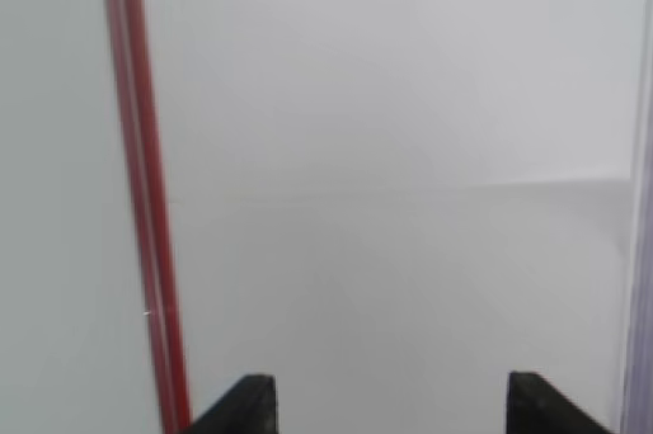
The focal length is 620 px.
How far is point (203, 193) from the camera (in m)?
0.205
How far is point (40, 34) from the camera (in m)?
0.192
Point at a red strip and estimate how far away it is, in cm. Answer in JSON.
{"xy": [127, 26], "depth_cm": 19.1}
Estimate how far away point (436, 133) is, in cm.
19.9
